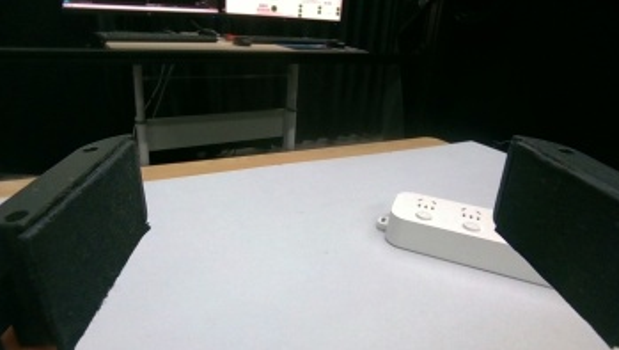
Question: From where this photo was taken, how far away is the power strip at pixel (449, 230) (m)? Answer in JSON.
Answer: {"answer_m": 0.353}

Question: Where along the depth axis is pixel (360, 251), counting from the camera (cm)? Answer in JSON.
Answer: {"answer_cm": 36.7}

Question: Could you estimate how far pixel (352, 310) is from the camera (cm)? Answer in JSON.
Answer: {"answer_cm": 29.1}

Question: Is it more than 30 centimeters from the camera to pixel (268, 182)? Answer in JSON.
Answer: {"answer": true}

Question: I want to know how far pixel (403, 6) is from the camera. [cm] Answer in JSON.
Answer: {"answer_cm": 244.2}

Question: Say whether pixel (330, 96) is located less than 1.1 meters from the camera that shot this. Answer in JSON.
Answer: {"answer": false}

